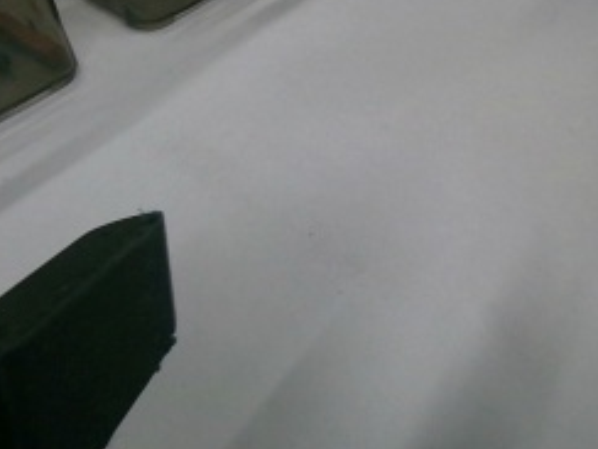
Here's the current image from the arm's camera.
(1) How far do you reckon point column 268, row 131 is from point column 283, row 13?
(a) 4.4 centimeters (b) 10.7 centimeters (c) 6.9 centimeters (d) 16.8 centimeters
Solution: (c) 6.9 centimeters
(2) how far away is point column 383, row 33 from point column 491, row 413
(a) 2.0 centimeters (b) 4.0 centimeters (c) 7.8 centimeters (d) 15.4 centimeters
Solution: (d) 15.4 centimeters
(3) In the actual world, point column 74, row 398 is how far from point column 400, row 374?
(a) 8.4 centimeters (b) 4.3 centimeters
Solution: (a) 8.4 centimeters
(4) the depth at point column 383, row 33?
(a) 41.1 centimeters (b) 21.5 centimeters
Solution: (b) 21.5 centimeters
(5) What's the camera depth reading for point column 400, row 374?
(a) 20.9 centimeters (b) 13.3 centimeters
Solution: (b) 13.3 centimeters
